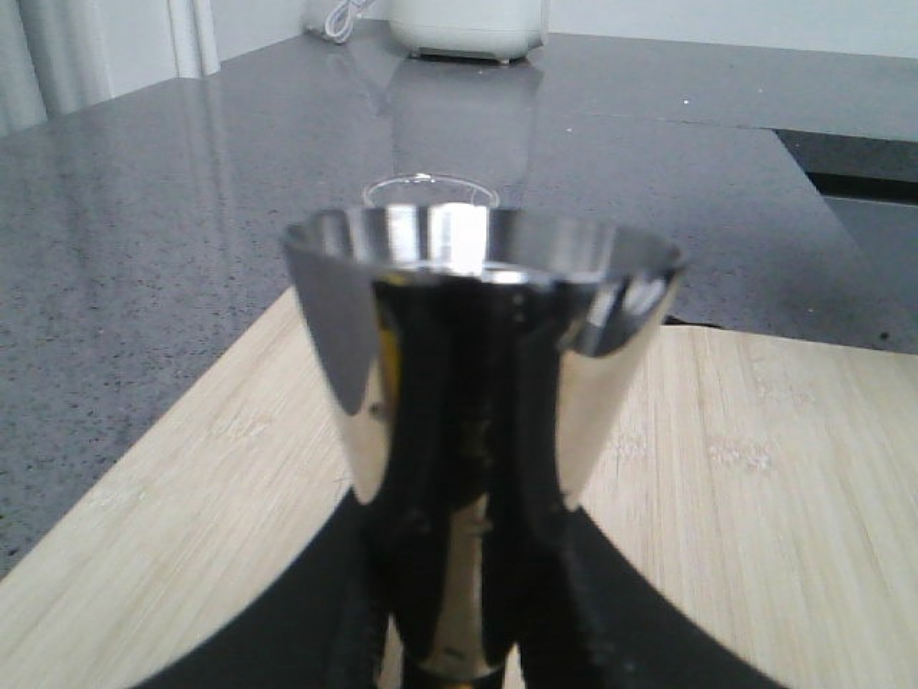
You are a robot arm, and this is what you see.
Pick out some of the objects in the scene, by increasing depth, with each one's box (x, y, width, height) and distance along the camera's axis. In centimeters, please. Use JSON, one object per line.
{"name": "wooden cutting board", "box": [0, 293, 918, 396], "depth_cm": 21.9}
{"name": "clear glass", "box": [363, 172, 138, 36], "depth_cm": 50.1}

